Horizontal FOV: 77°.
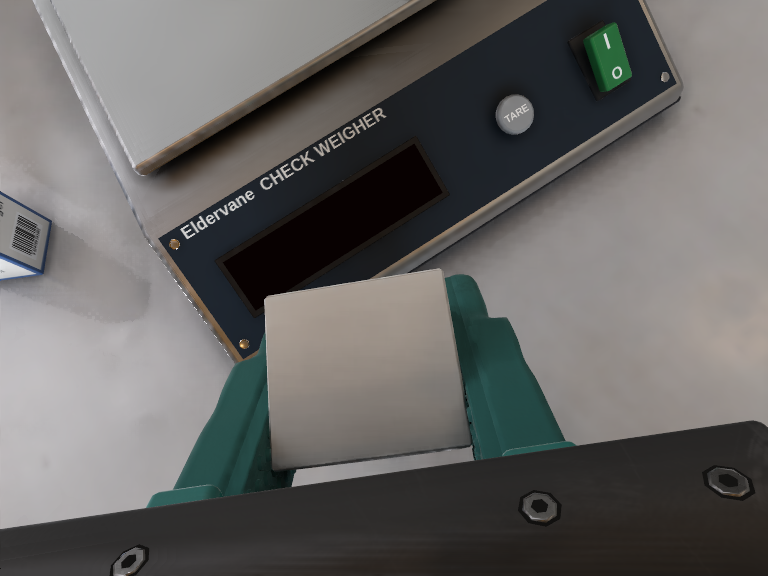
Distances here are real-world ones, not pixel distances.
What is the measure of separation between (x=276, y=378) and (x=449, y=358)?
37 mm

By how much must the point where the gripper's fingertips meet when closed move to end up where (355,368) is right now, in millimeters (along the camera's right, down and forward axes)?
(-4, 8, -51)

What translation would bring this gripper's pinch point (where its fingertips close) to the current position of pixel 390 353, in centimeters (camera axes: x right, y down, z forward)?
(0.3, 0.4, -5.1)

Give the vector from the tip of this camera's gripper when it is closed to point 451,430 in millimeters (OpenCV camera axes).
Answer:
(15, 19, -58)

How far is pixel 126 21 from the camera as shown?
251 mm

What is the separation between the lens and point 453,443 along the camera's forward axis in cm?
9.4

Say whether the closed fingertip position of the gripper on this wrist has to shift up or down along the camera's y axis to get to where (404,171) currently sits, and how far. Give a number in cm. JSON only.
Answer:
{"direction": "up", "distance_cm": 6.7}

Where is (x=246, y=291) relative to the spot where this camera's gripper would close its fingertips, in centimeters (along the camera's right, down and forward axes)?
(-6.5, -0.8, 8.1)

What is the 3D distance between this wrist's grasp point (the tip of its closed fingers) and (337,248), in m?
0.092

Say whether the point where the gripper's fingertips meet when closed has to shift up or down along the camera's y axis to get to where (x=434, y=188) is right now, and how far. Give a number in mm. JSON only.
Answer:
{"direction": "up", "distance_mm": 59}

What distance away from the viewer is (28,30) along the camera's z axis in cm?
37.3

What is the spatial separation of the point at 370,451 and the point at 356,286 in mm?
35

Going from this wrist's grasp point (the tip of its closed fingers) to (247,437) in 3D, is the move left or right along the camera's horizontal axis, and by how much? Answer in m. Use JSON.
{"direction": "left", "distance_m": 0.026}

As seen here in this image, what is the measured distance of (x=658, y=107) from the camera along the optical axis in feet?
0.846

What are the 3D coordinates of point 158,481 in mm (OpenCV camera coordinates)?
(-117, 100, 249)

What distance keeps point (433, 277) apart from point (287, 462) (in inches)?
1.93

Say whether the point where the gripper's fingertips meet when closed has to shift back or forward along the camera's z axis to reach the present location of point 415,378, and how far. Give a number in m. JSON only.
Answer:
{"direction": "back", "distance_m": 0.053}

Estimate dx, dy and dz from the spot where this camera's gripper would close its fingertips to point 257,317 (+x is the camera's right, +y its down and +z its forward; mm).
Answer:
(-61, 5, 86)

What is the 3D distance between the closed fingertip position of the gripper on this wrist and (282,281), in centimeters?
9.7

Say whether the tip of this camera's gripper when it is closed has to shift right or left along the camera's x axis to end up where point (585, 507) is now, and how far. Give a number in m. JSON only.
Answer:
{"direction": "right", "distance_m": 0.025}
